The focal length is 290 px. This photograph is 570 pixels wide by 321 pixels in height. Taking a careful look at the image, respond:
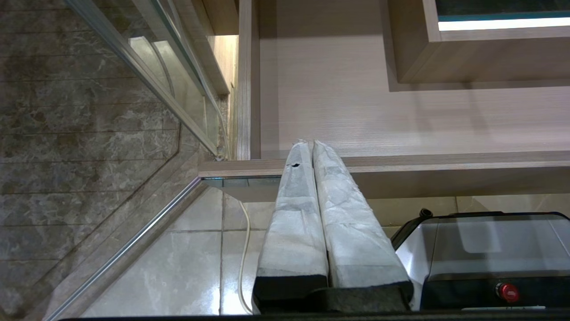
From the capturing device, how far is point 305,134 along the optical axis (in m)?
0.466

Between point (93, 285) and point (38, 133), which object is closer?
point (93, 285)

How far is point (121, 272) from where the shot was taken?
617mm

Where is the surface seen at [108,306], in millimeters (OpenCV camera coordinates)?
(-366, 296, 603)

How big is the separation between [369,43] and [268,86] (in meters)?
0.188

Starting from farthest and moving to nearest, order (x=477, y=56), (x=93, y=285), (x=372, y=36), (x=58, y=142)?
(x=58, y=142), (x=93, y=285), (x=372, y=36), (x=477, y=56)

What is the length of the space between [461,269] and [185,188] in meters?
0.529

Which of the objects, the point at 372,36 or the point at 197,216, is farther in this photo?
the point at 197,216

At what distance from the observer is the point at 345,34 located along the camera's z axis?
1.634ft

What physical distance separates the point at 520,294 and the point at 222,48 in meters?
0.663

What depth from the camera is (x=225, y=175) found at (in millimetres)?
261

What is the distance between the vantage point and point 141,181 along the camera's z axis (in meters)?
0.652

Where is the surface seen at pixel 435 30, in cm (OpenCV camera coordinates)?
(19.3, -17.0, 37.0)

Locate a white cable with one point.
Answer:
(245,248)

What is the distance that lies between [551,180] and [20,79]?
3.494ft

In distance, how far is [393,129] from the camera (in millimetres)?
467

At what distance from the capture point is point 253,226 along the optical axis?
2.110 ft

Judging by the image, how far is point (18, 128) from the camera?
69.0 centimetres
